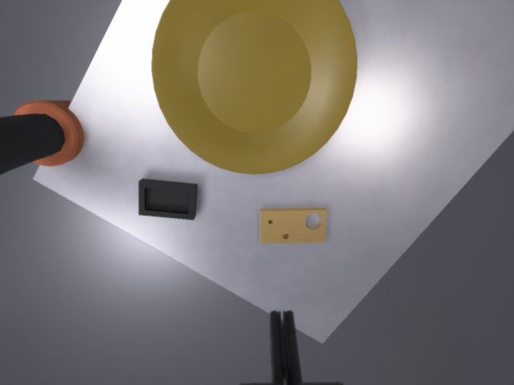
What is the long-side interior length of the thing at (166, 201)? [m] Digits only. 0.065
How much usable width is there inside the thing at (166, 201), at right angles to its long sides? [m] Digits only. 0.036
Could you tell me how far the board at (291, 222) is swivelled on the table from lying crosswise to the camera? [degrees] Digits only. 1
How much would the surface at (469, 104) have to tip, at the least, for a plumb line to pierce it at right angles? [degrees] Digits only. 0
